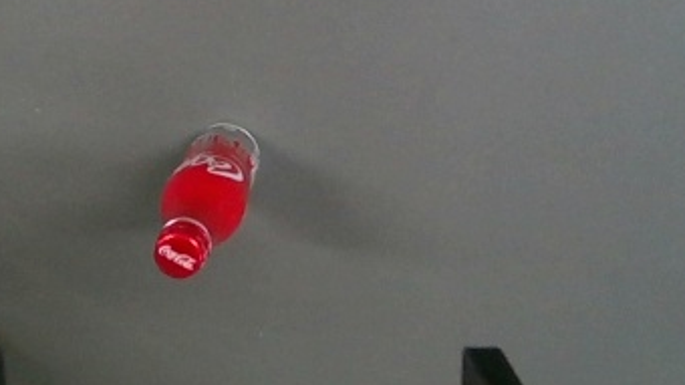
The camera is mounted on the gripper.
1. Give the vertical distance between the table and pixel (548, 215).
0.0 cm
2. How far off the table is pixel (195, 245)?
18.6 cm
